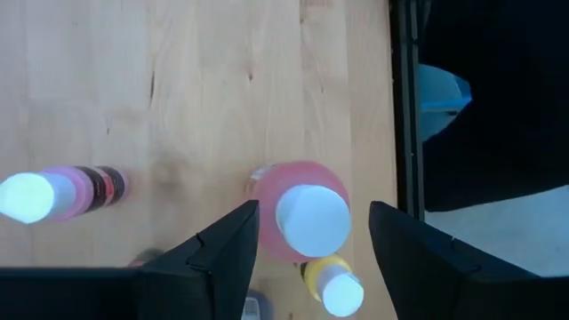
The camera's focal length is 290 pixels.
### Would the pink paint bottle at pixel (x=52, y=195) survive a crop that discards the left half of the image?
No.

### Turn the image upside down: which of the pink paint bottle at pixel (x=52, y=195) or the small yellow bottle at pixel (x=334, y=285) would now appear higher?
The small yellow bottle.

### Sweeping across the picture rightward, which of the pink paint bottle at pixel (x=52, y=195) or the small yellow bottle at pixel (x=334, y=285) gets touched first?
The pink paint bottle.

